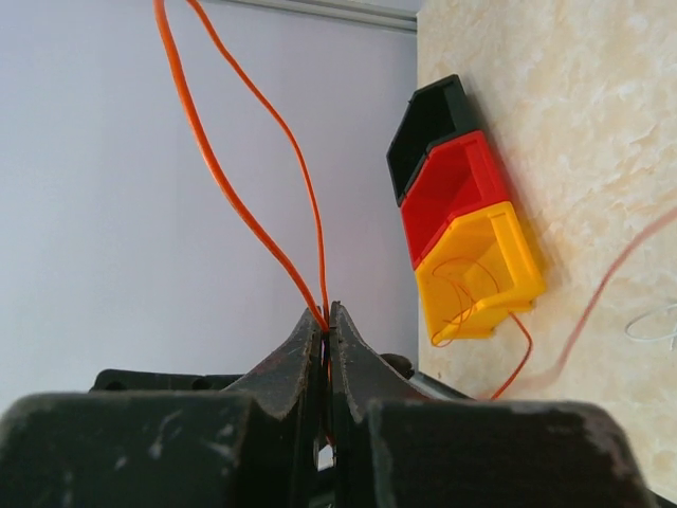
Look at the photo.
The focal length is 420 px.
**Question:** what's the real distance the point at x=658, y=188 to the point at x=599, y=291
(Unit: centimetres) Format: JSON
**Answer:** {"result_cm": 10.9}

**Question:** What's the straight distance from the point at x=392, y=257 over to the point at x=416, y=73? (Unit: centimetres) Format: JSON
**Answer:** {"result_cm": 39.0}

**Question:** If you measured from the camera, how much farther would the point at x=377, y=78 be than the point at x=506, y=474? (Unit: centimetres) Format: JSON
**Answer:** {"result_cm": 82.1}

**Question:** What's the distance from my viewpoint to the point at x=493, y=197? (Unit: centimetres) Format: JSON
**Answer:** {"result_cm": 50.7}

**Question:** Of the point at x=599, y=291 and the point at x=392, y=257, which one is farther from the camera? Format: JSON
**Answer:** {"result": "point at x=392, y=257"}

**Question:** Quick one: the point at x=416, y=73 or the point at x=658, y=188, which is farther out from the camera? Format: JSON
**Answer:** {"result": "point at x=416, y=73"}

